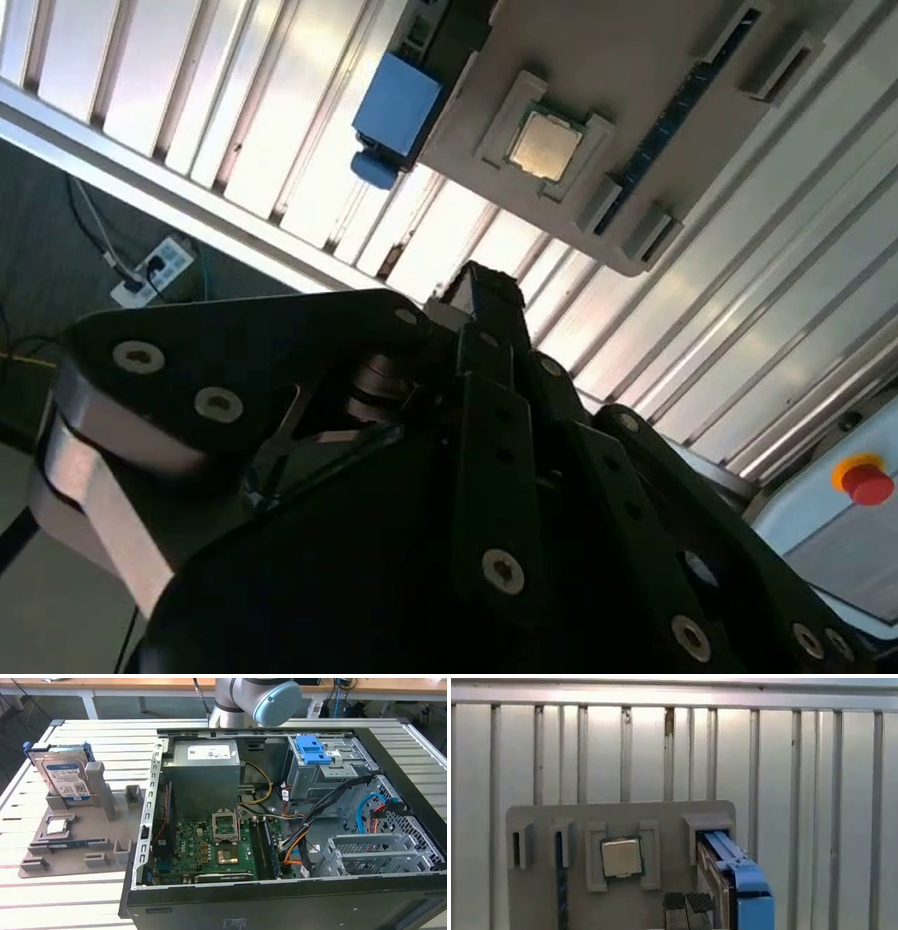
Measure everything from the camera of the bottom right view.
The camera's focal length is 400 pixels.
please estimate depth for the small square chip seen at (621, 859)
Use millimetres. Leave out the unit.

350

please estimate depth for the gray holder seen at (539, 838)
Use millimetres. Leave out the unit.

358

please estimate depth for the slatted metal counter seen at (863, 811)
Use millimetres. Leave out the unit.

380

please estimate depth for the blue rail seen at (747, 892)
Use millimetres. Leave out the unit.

216

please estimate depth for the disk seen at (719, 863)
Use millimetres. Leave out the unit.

246

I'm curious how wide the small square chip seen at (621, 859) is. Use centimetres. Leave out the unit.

3.3

